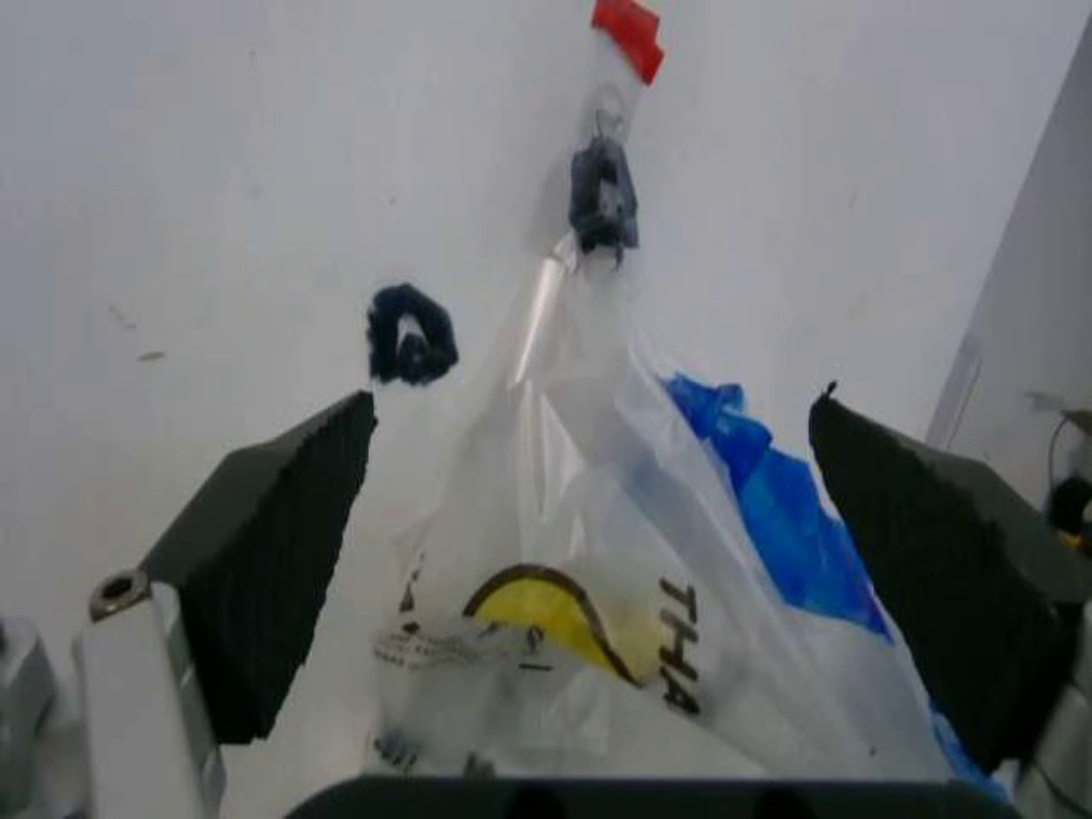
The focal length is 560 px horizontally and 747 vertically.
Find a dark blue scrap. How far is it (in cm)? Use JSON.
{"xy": [415, 359], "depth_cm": 36.9}
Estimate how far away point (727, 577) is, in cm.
25.5
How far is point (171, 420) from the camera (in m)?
0.315
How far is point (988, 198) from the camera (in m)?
0.578
